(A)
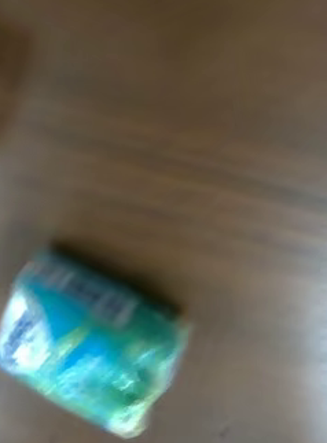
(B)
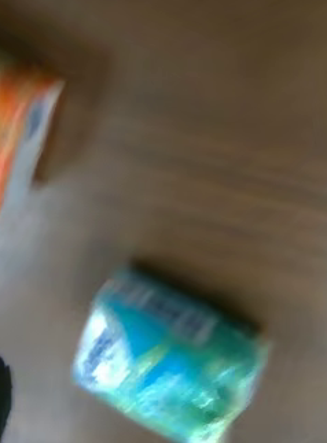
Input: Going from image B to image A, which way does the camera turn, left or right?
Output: right
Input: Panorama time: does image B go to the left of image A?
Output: yes
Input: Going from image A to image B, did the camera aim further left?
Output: yes
